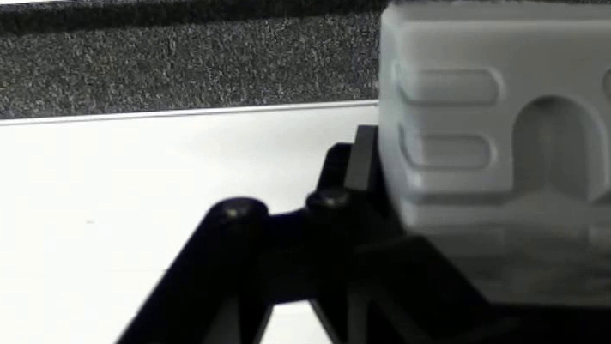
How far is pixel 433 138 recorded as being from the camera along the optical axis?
128mm

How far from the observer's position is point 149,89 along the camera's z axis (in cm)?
96.4

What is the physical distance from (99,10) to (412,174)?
0.86 meters

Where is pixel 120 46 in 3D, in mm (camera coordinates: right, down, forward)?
(-269, -184, 926)

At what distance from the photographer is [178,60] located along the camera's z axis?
0.93 metres

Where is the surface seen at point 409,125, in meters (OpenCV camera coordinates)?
(0.022, -0.010, 0.129)

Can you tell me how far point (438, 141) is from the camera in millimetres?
127

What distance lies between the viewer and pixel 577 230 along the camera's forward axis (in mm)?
127

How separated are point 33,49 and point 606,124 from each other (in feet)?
3.11

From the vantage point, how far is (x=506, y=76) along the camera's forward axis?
0.420 feet

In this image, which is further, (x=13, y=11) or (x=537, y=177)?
(x=13, y=11)

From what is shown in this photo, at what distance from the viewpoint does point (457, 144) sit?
0.417 ft

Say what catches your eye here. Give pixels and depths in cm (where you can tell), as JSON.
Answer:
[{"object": "duster", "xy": [540, 144], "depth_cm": 13.1}, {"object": "tray", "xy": [52, 238]}]

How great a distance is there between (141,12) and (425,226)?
0.84 meters

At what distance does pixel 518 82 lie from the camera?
0.13 metres
